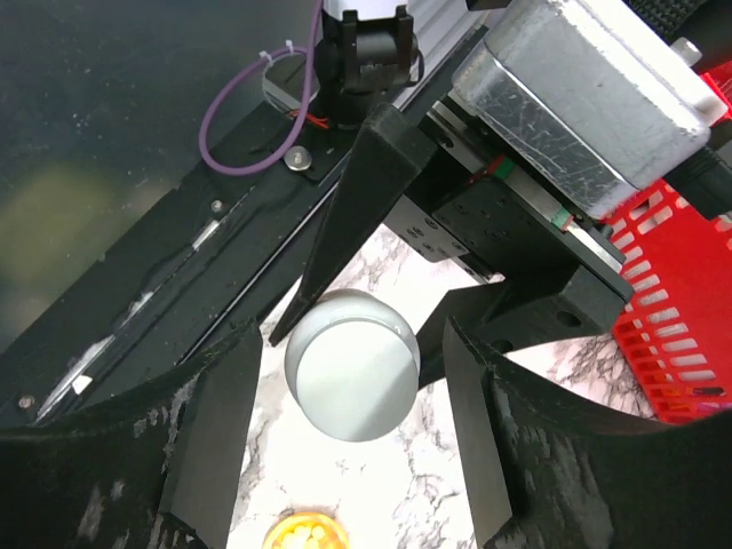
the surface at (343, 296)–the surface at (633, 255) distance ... 36 cm
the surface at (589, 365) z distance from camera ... 48 cm
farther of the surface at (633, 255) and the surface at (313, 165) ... the surface at (313, 165)
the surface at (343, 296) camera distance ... 17 cm
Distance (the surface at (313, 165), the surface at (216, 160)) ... 10 cm
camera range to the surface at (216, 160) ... 48 cm
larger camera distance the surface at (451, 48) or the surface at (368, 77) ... the surface at (451, 48)
